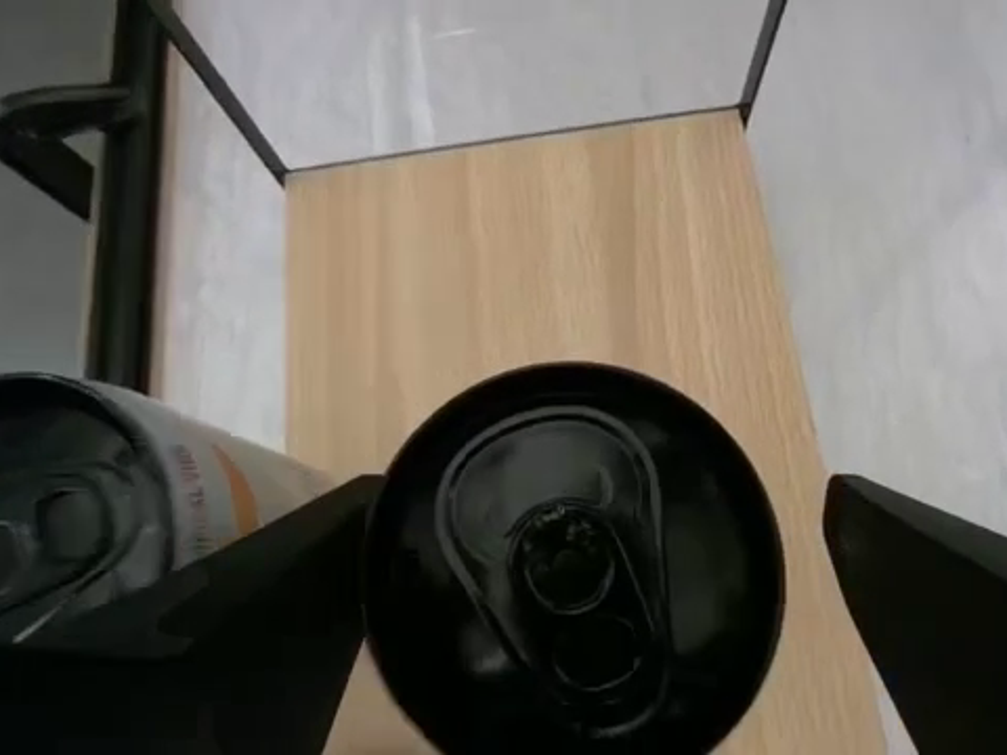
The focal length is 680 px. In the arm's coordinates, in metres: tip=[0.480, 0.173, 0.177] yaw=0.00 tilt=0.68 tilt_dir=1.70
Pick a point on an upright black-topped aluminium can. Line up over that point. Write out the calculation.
Upright black-topped aluminium can: pixel (571, 550)
Going straight down, the gripper lands at: (601, 503)
Offset right in the picture ≈ -0.003 m
Offset up in the picture ≈ -0.009 m
Picture right, in the arm's axes = (cos(yaw), sin(yaw)) = (cos(0.00), sin(0.00)) = (1.000, 0.000)
Picture up, in the arm's axes = (-sin(yaw), cos(yaw)) = (0.000, 1.000)
Move = offset right × picture right + offset up × picture up = -0.003 × (1.000, 0.000) + (-0.009) × (0.000, 1.000) = (-0.003, -0.009) m
Target = tip + move = (0.480, 0.173) + (-0.003, -0.009) = (0.477, 0.164) m
Distance to move = √((-0.003)² + (-0.009)²) = 0.009 m
Already lined up (within 0.02 m)? 0.009 < 0.02, so yes
